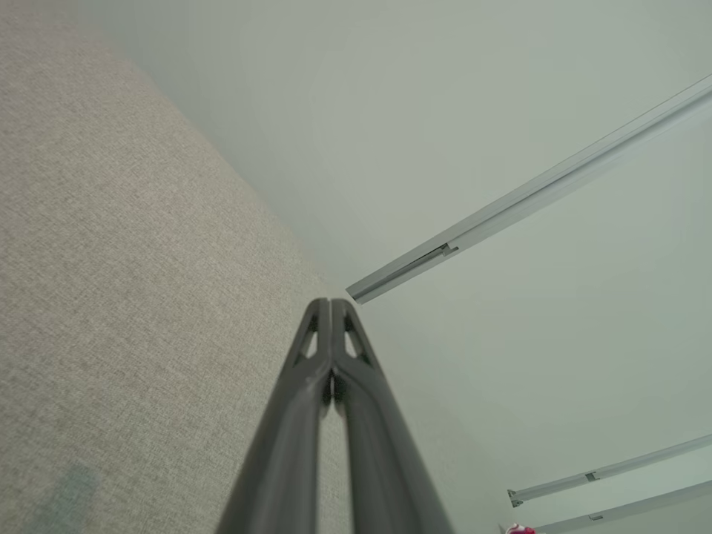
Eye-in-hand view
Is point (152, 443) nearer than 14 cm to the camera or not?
No.

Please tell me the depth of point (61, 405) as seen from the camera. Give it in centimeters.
14.8 cm.

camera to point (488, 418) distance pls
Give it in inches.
43.3 in.

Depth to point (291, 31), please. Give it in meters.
0.585 m.

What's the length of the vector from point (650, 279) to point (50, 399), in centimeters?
107.2 cm.

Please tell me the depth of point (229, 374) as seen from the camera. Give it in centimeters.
23.5 cm.

